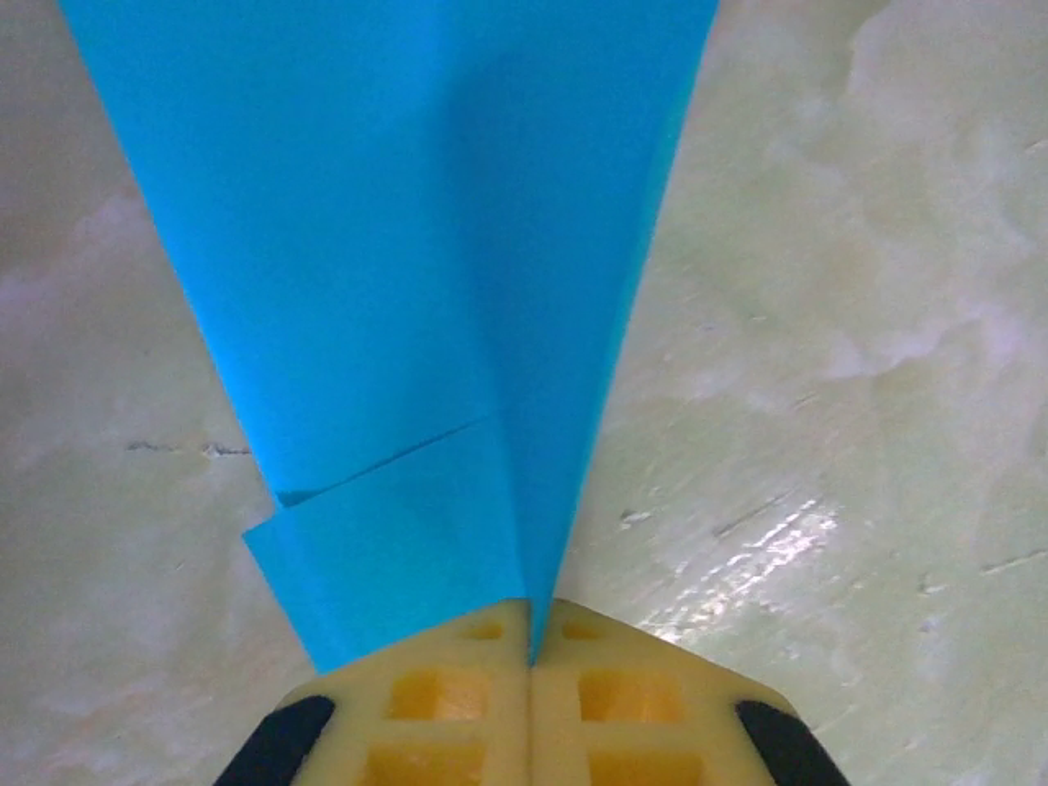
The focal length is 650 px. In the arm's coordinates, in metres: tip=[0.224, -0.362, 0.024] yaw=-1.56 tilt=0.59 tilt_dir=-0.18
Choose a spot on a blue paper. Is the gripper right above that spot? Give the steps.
Blue paper: pixel (402, 192)
Going straight down, the gripper lands at: (525, 580)
Error right in the image ≈ -0.020 m
Error up in the image ≈ 0.061 m
Image right, in the arm's axes = (cos(yaw), sin(yaw)) = (cos(-1.56), sin(-1.56)) = (0.011, -1.000)
Image up, in the arm's axes = (-sin(yaw), cos(yaw)) = (1.000, 0.011)
Move = error right × image right + error up × image up = -0.020 × (0.011, -1.000) + 0.061 × (1.000, 0.011) = (0.061, 0.021) m
Target = tip + move = (0.224, -0.362) + (0.061, 0.021) = (0.285, -0.341) m
Distance to move = √(0.061² + 0.021²) = 0.065 m
Lined up (within 0.02 m)? 0.065 ≥ 0.02, so no
